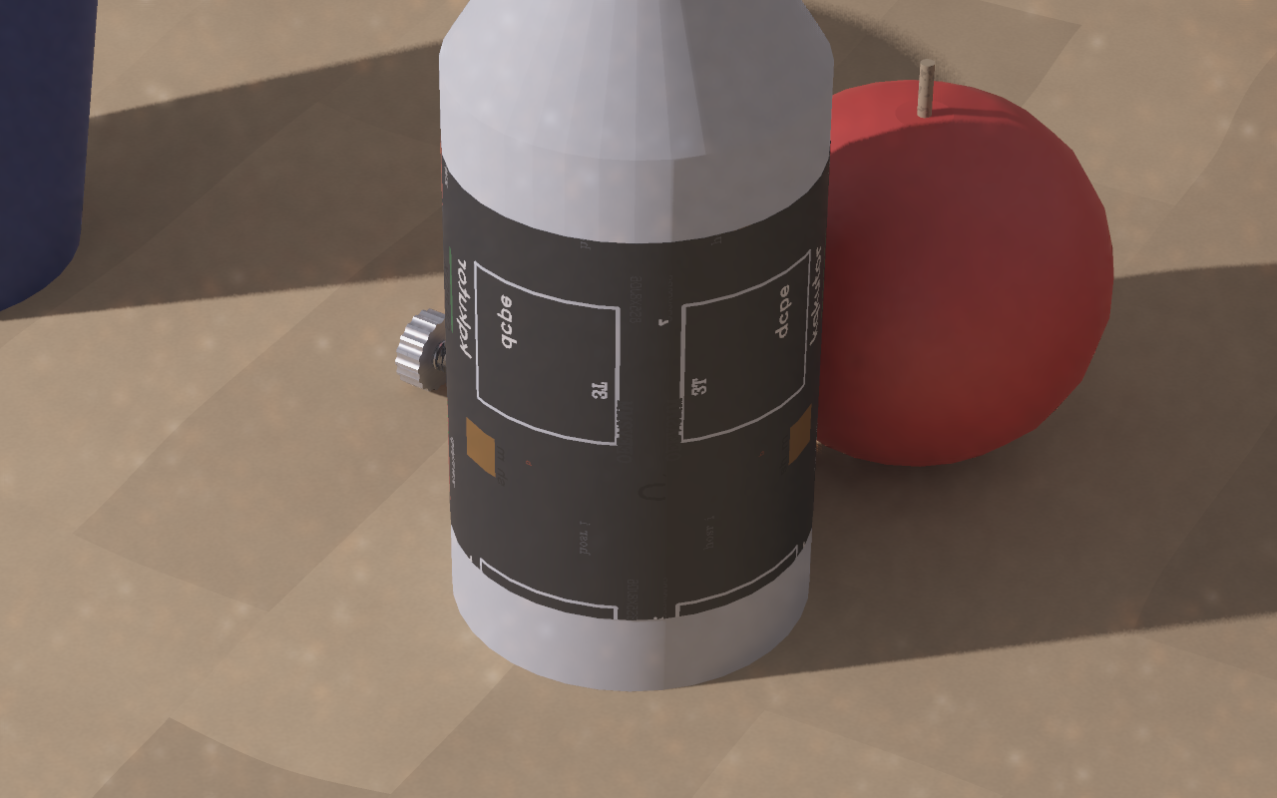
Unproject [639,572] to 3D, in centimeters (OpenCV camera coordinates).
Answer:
(0.0, 2.8, 57.2)

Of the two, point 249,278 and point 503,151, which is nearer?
point 503,151

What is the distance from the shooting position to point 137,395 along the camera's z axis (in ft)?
2.147

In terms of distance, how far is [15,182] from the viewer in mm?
660

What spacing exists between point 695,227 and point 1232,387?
0.161 m

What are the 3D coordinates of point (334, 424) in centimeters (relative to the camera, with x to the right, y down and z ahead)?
(-5.5, 0.5, 64.7)

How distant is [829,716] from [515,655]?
53 mm

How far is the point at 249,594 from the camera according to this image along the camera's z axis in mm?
607

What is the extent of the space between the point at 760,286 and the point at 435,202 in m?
0.173

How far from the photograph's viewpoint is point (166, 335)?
670 millimetres

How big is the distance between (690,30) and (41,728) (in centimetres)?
15.8

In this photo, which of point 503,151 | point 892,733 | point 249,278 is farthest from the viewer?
point 249,278

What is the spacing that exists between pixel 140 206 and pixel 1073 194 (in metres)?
0.198

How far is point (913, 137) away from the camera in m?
0.608

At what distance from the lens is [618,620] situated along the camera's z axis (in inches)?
22.75

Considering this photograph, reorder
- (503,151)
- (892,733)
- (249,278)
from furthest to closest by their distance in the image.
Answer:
(249,278) → (892,733) → (503,151)

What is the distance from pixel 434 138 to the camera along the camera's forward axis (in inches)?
28.76

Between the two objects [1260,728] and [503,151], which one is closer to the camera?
[503,151]

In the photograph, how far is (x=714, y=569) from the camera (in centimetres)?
57.6

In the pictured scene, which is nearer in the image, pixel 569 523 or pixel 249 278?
pixel 569 523

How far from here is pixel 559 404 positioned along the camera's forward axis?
55.6 centimetres

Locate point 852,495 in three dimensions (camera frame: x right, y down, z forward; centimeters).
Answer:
(3.8, 1.7, 63.1)

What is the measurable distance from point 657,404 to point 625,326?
0.051 feet
